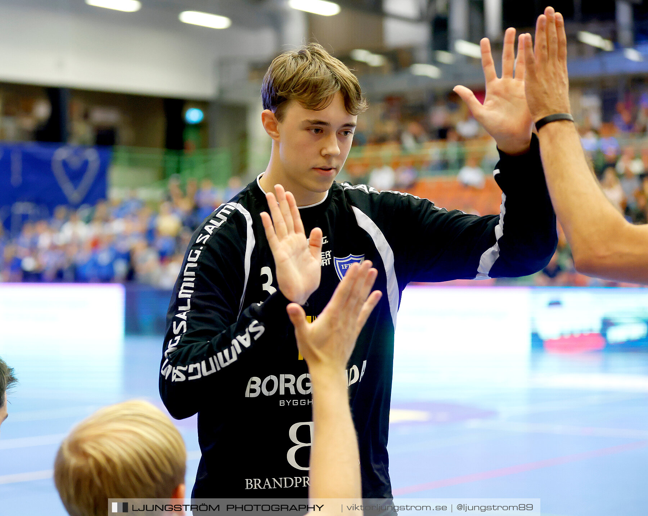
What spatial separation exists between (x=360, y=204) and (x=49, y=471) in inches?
180

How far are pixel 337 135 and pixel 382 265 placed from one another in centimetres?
44

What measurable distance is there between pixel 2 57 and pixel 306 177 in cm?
2485

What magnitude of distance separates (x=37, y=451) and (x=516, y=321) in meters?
6.70

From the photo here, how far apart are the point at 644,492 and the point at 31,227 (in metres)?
18.8

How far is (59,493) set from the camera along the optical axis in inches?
62.6

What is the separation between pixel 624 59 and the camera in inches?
787

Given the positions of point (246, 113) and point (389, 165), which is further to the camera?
point (246, 113)

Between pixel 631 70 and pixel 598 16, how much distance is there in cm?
272

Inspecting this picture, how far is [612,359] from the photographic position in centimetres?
1053

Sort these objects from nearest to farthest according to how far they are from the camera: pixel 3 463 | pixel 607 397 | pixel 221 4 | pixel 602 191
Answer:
1. pixel 602 191
2. pixel 3 463
3. pixel 607 397
4. pixel 221 4

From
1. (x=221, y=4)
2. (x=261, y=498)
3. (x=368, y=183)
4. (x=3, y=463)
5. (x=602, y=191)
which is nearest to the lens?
(x=602, y=191)

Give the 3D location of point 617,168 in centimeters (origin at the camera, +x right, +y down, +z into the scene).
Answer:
(543, -165, 1385)

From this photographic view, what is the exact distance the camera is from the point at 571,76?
21000 mm

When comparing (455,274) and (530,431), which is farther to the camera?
(530,431)

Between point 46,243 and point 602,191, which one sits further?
point 46,243

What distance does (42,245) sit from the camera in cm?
1981

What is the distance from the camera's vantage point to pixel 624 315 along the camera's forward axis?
9.91 m

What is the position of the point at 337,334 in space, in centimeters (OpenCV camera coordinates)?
(3, 16, 156)

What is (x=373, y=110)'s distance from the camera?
24781mm

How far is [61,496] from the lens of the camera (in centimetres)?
157

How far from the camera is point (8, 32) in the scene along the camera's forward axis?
24.1 m

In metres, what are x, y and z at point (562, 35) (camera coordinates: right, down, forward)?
(0.62, -0.58, 1.95)
